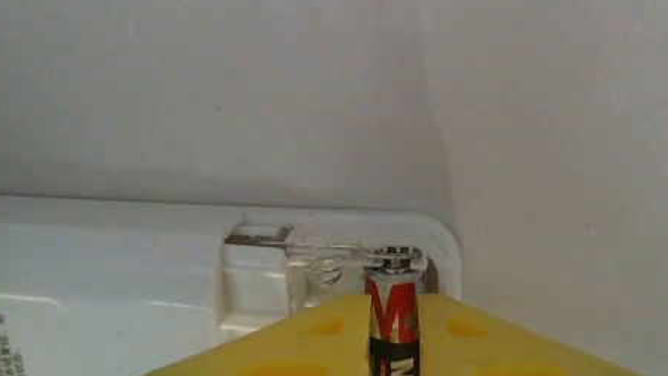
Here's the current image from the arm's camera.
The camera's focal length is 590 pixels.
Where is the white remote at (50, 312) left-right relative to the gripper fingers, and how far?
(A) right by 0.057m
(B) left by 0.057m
(B)
